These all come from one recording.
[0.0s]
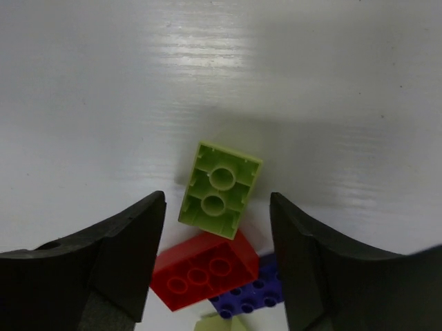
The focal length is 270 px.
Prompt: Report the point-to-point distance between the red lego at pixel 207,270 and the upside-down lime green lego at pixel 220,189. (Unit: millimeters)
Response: From the red lego at pixel 207,270 to the upside-down lime green lego at pixel 220,189 it is 53 mm.

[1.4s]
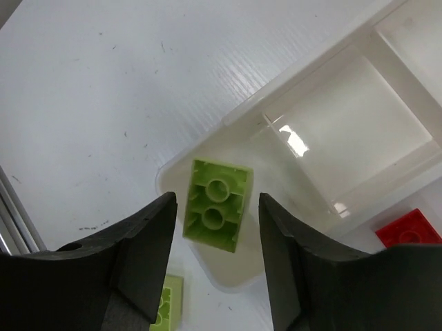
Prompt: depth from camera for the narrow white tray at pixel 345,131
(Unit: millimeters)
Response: The narrow white tray at pixel 345,131 is at a depth of 206 mm.

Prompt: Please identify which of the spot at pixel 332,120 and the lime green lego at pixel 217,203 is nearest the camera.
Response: Between the spot at pixel 332,120 and the lime green lego at pixel 217,203, the lens is nearest to the lime green lego at pixel 217,203.

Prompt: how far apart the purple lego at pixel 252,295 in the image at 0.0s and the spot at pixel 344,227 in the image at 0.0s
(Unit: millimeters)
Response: The real-world distance between the purple lego at pixel 252,295 in the image at 0.0s and the spot at pixel 344,227 in the image at 0.0s is approximately 71 mm.

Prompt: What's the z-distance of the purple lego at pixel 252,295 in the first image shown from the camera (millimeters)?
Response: The range from the camera to the purple lego at pixel 252,295 in the first image shown is 169 mm.

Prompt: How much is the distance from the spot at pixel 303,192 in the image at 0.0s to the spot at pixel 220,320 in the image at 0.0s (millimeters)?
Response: The estimated distance from the spot at pixel 220,320 in the image at 0.0s to the spot at pixel 303,192 in the image at 0.0s is 111 mm.

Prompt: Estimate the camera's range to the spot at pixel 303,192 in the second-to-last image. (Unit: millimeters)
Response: The estimated depth of the spot at pixel 303,192 in the second-to-last image from the camera is 151 mm.

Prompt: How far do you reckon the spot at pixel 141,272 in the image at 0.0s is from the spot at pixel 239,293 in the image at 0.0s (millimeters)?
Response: The spot at pixel 141,272 in the image at 0.0s and the spot at pixel 239,293 in the image at 0.0s sit about 79 mm from each other.

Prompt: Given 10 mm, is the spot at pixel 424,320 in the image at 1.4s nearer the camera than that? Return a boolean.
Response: false

